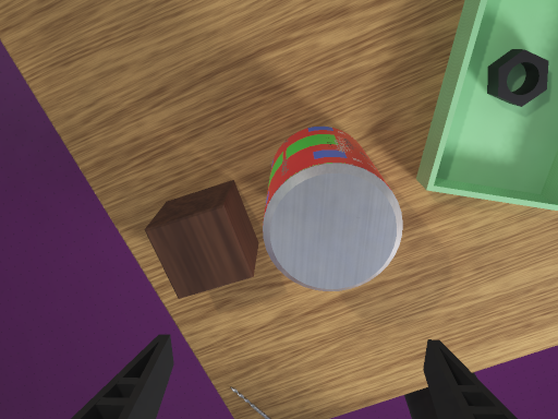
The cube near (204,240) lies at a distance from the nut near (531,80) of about 25 centimeters.
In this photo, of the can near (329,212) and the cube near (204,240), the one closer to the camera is the can.
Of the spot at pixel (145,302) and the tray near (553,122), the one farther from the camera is the spot at pixel (145,302).
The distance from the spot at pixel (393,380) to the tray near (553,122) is 26 centimeters.
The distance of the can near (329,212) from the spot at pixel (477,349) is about 25 centimeters.
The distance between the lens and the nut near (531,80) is 28 centimeters.
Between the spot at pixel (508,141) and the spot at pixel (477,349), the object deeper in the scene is the spot at pixel (477,349).
